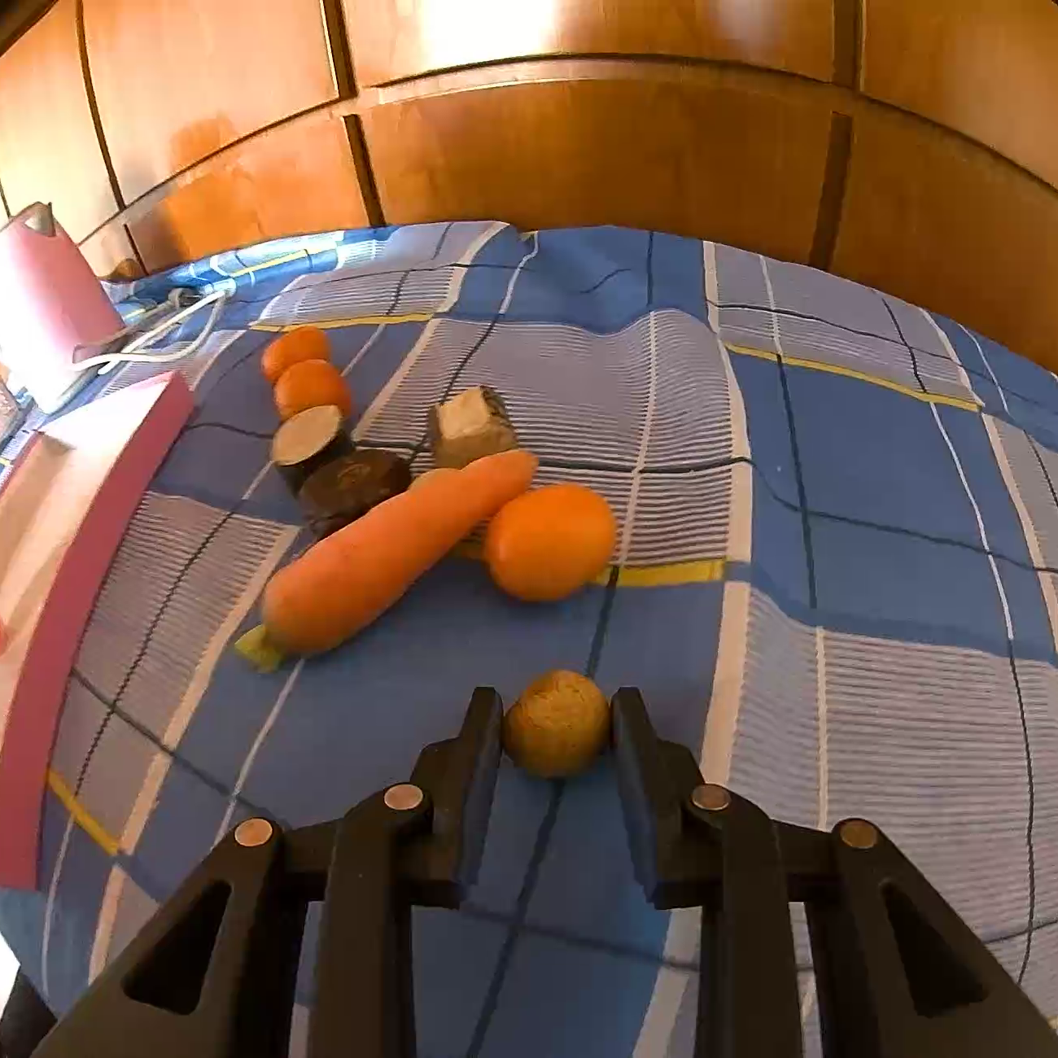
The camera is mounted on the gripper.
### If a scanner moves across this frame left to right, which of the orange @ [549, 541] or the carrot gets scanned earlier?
the carrot

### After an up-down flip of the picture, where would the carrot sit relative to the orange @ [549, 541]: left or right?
left

